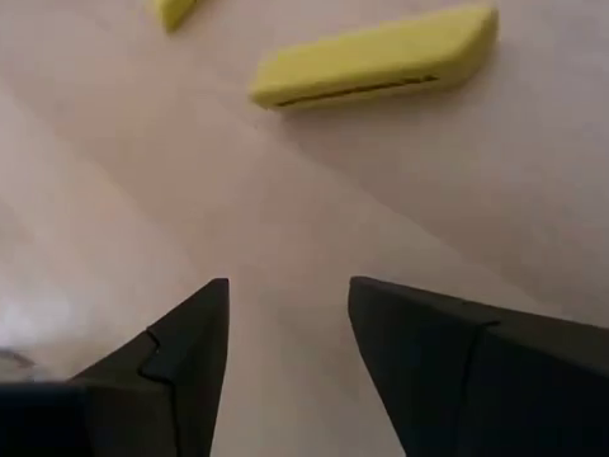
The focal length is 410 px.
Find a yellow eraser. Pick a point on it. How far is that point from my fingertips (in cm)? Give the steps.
Where the fingertips would meet: pixel (295, 296), depth ≈ 10.9 cm
Yellow eraser: pixel (419, 55), depth ≈ 9.1 cm
Ahead = object depth - fingertip depth = 9.1 - 10.9 = -1.8 cm
Right of the fingertips ≈ 2.6 cm
Down from the fingertips ≈ -5.6 cm
Straight-line distance = √(ahead² + right² + down²) = √((-1.8)² + 2.6² + (-5.6)²) = 6.4 cm
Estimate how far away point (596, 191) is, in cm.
8.7
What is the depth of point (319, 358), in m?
0.117
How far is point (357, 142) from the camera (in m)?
0.113
